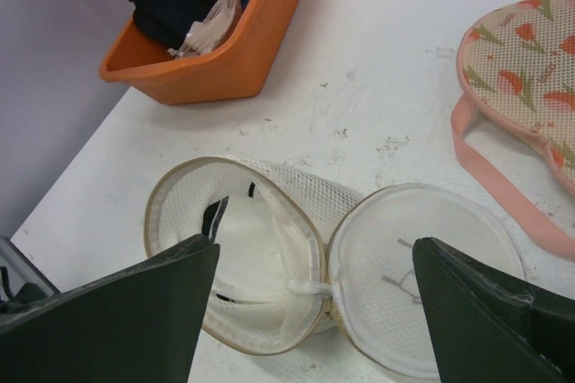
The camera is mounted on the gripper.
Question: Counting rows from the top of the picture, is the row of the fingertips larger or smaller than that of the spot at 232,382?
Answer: smaller

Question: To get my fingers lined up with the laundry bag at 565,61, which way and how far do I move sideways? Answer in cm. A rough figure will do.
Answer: 23 centimetres right

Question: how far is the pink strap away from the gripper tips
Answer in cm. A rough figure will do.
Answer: approx. 24 centimetres

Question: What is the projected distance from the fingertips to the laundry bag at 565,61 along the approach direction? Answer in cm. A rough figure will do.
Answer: approx. 22 centimetres

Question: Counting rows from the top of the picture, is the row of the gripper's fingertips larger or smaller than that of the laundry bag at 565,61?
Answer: larger

